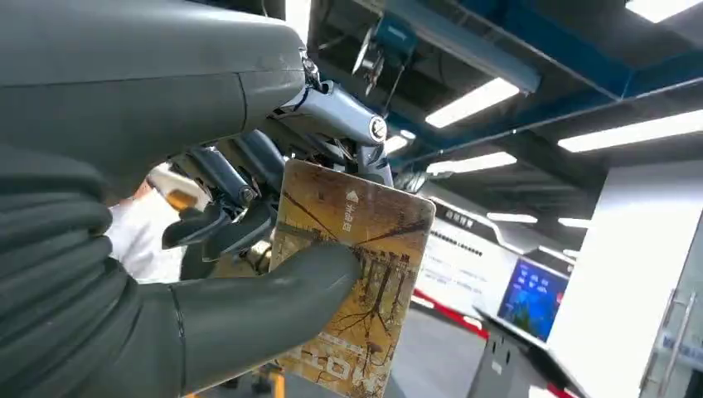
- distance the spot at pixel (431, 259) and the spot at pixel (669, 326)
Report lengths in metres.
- Roughly 3.64 m
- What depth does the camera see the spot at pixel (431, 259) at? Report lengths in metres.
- Roughly 5.86 m
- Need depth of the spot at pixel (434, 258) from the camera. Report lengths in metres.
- Roughly 5.87 m
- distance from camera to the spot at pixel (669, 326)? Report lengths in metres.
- Roughly 2.32 m
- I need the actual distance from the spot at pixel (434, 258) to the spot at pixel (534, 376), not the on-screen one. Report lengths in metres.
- Roughly 4.62 m
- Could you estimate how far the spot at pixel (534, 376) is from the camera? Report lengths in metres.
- Roughly 1.31 m
